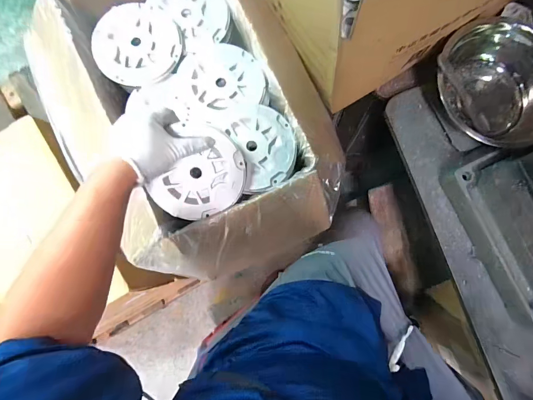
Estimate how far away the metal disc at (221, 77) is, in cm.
51.5
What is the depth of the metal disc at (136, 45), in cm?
51.3
